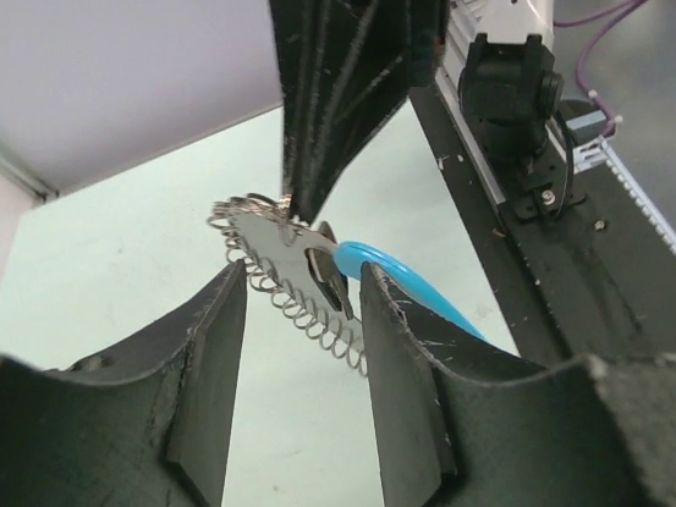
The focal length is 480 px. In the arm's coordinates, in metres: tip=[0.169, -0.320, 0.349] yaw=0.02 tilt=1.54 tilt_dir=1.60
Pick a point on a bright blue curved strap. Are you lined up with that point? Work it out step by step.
Bright blue curved strap: pixel (350, 255)
Where the gripper would land if lowered straight down: (449, 465)
Gap right in the image ≈ 0.010 m, after correcting for the viewing angle (in raw pixels, the point is left of the landing spot)
Gap up in the image ≈ 0.019 m
Image right, in the arm's axes = (cos(yaw), sin(yaw)) = (cos(0.02), sin(0.02)) = (1.000, 0.020)
Image up, in the arm's axes = (-sin(yaw), cos(yaw)) = (-0.020, 1.000)
Move = gap right × image right + gap up × image up = 0.010 × (1.000, 0.020) + 0.019 × (-0.020, 1.000) = (0.010, 0.019) m
New position = tip + move = (0.169, -0.320) + (0.010, 0.019) = (0.179, -0.301) m
Distance to move = √(0.010² + 0.019²) = 0.021 m
Lined up (within 0.02 m)? 0.021 ≥ 0.02, so no
